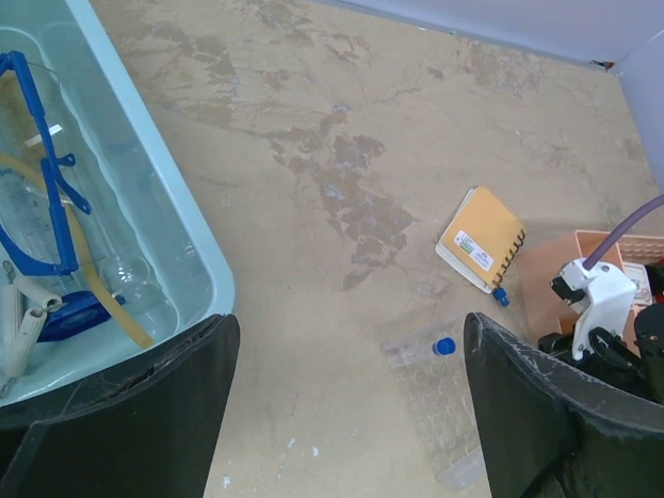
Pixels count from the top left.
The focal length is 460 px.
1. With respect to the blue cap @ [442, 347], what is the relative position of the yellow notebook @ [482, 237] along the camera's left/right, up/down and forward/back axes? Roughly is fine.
Right by 2 inches; up by 4 inches; forward by 2 inches.
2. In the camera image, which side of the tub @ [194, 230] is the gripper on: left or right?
Right.
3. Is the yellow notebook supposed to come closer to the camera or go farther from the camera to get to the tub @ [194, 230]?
Closer.
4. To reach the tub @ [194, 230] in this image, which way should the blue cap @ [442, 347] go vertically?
Up.
